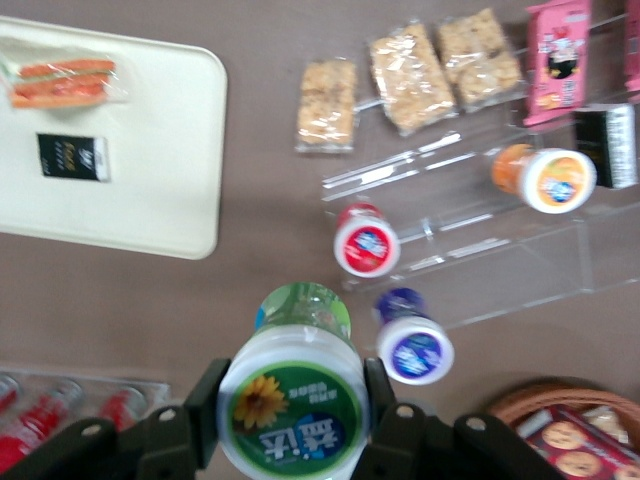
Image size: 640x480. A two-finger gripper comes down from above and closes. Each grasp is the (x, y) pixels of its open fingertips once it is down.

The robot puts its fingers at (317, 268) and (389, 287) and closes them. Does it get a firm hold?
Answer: No

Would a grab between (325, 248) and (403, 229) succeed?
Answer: Yes

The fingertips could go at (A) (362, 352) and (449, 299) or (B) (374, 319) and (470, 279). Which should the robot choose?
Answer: A

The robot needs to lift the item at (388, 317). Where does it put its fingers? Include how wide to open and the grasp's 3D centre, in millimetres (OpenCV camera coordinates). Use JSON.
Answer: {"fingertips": [[367, 350], [453, 323]], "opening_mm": 78, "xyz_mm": [74, 84, 334]}

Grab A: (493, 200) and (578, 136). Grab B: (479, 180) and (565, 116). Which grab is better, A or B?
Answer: A

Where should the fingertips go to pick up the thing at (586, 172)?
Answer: [[525, 216], [559, 136]]

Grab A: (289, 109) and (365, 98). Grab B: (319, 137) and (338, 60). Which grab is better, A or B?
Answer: A

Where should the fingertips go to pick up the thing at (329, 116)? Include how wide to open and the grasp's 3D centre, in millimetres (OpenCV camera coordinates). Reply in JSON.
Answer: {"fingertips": [[292, 103], [362, 107]], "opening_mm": 81, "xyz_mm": [4, -157, 446]}

